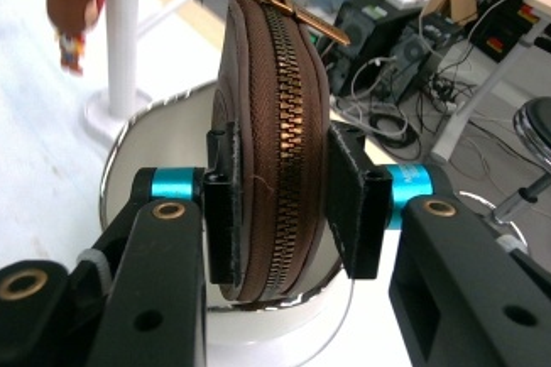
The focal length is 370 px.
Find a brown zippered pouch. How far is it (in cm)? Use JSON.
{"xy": [272, 90], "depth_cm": 10.4}
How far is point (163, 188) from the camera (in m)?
0.085
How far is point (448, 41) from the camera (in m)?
1.499
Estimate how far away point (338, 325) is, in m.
0.224
